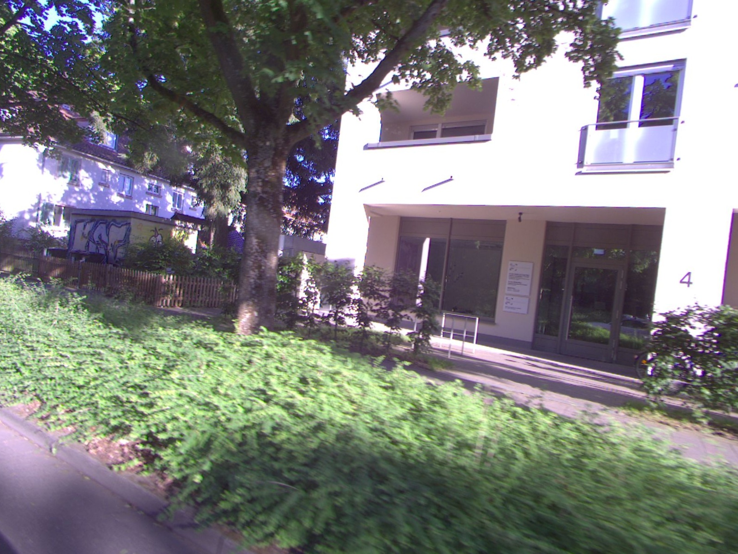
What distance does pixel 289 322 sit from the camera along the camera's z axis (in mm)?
9585

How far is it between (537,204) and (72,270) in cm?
1357

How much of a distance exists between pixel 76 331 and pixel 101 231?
1545 centimetres

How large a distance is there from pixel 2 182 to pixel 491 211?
28297 mm

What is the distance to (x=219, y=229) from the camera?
20.4 m

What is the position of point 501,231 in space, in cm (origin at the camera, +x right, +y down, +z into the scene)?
(402, -133, 1386)

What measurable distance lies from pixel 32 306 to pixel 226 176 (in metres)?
11.6

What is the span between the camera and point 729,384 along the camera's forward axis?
5.71 metres

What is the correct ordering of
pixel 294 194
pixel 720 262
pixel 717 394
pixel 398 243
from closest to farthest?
pixel 717 394 < pixel 720 262 < pixel 398 243 < pixel 294 194

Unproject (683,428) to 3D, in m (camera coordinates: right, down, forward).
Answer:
(4.02, 1.86, 5.74)

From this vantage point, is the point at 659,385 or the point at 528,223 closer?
the point at 659,385

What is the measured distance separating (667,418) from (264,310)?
5.51 metres

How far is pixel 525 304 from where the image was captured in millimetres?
13174

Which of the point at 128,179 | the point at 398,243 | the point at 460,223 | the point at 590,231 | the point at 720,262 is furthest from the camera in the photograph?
the point at 128,179

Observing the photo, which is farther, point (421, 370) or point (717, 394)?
point (421, 370)

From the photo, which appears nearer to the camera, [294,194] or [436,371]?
[436,371]

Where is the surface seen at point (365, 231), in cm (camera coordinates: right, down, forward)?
(-11, -133, 1397)

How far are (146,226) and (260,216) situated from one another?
15.6 metres

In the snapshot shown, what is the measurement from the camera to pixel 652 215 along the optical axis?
35.1 ft

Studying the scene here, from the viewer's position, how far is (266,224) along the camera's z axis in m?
4.72

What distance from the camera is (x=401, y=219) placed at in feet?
51.7

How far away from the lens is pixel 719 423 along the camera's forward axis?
19.5 ft

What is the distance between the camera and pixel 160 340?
15.4 feet
